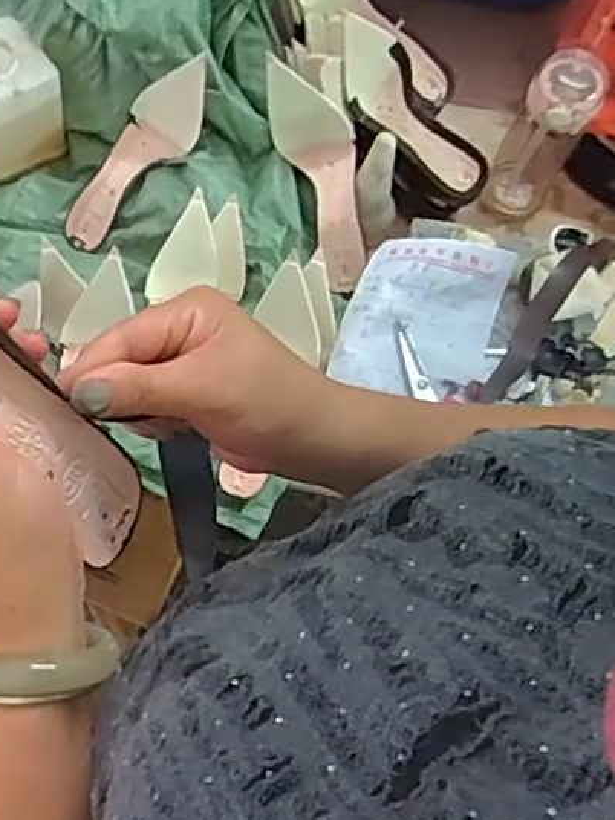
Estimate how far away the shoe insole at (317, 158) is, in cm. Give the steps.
Endpoints: (269, 55), (358, 280)
Actual span ≈ 25.1 cm
Span in pixels = √((358 - 269)² + (280 - 55)²) = 242 px
Focal length ≈ 850 px
Depth = focal length · actual span / span in pixels = 850 · 25.1 / 242 = 88.2 cm
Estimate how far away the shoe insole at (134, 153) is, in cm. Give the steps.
Endpoints: (203, 55), (88, 251)
Actual span ≈ 24.0 cm
Span in pixels = √((203 - 88)² + (251 - 55)²) = 227 px
Depth = focal length · actual span / span in pixels = 850 · 24.0 / 227 = 89.9 cm
